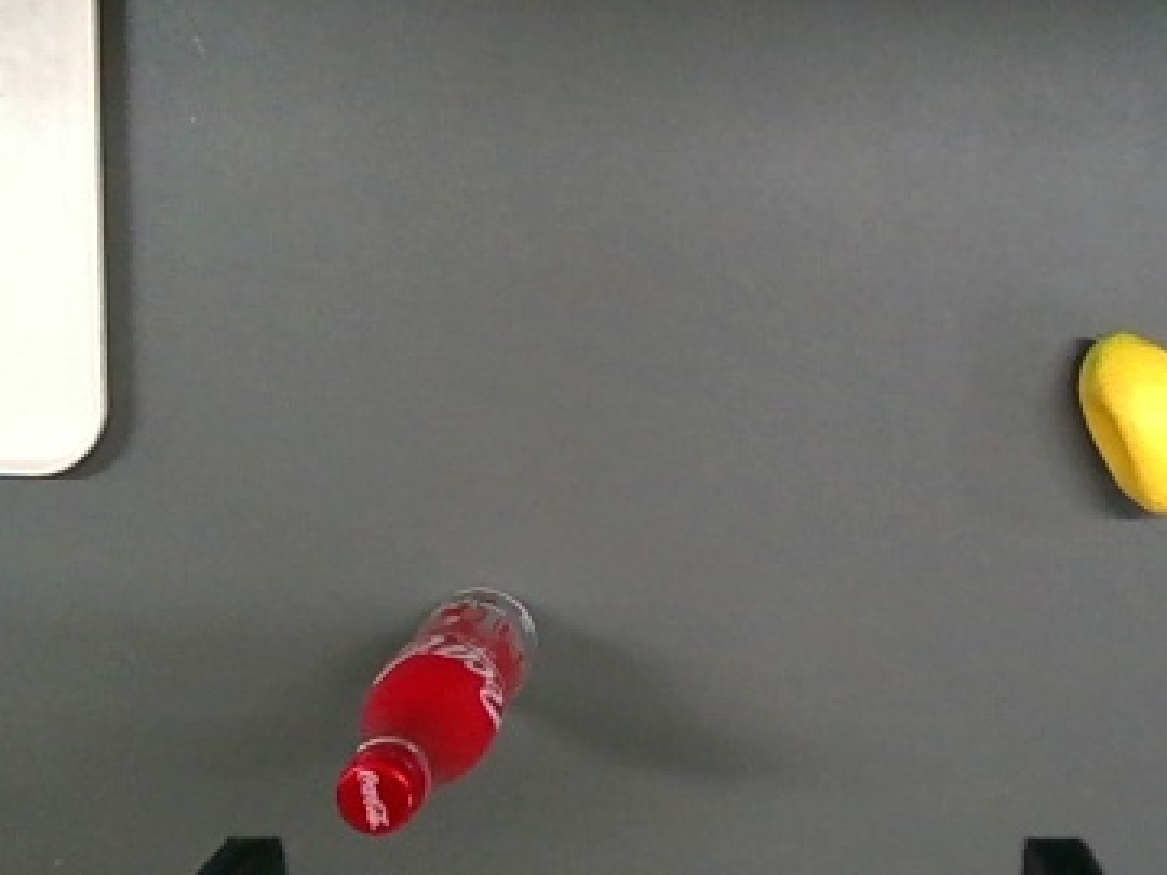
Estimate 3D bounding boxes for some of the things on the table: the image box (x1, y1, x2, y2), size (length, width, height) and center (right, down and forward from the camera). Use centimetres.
red soda bottle: [337, 590, 535, 833]; [4.7, 4.1, 19.0]; [-5.2, 10.0, 52.0] cm

